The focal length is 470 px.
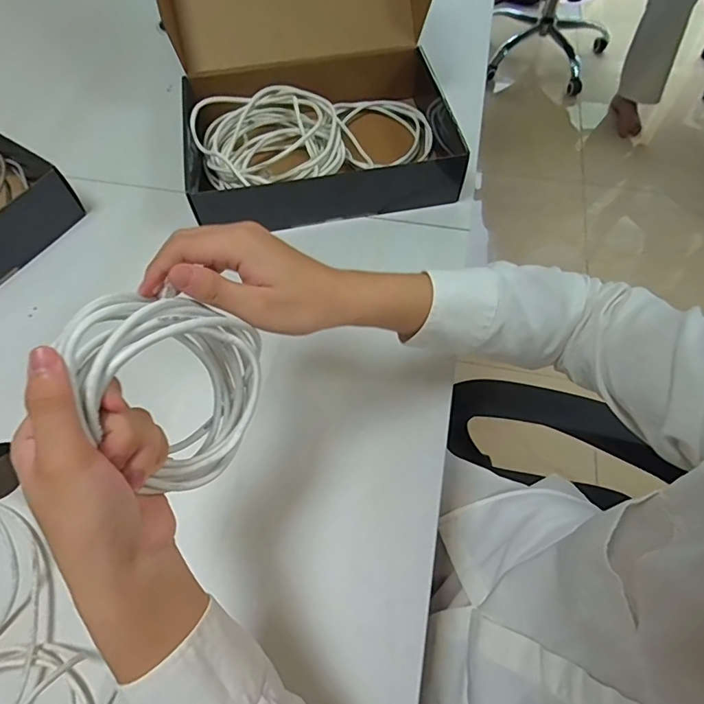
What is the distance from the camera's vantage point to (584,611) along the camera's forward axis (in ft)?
1.12

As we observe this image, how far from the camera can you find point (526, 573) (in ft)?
1.46

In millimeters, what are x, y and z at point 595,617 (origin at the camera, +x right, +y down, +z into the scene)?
(169, 184, 326)

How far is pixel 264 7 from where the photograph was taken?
2.162 ft

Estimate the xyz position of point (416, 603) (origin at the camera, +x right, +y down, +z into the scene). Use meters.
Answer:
(0.058, 0.226, 0.423)

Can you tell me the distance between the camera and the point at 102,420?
0.25 metres

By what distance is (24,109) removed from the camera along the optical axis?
68.4cm

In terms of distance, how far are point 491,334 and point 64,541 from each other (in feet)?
1.06

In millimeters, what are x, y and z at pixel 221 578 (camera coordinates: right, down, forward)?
(-116, 202, 419)

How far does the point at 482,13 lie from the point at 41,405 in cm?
98.2

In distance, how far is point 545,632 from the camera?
0.38 meters

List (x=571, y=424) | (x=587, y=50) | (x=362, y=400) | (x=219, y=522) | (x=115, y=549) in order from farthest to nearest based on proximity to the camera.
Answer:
(x=587, y=50)
(x=571, y=424)
(x=362, y=400)
(x=219, y=522)
(x=115, y=549)

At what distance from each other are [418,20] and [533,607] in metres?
0.73

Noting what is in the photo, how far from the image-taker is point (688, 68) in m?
1.89

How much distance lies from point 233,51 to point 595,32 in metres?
1.89

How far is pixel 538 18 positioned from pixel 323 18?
1682mm

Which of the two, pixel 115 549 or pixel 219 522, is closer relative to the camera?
pixel 115 549

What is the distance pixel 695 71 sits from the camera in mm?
1858

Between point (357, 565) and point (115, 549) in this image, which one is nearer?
point (115, 549)

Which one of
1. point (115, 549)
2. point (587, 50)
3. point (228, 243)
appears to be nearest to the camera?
point (115, 549)

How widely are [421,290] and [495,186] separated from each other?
1.82 metres

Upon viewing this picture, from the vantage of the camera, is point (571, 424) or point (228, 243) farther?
point (571, 424)

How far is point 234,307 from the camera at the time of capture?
0.30 m
